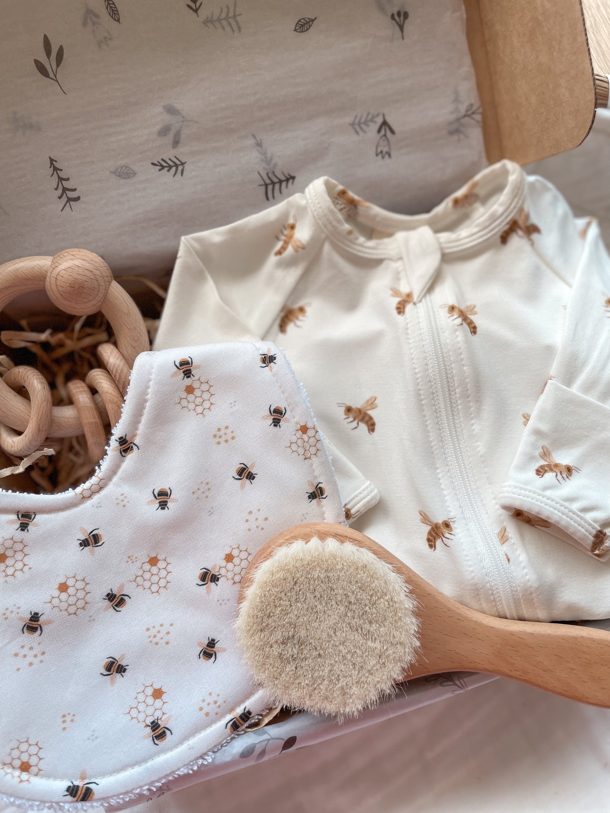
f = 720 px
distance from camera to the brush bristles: 21.8 centimeters
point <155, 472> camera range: 23.7 centimeters
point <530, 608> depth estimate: 24.7 centimeters
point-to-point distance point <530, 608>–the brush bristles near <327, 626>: 7.7 centimeters
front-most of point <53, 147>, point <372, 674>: Point <372, 674>
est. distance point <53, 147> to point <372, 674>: 21.2 centimeters
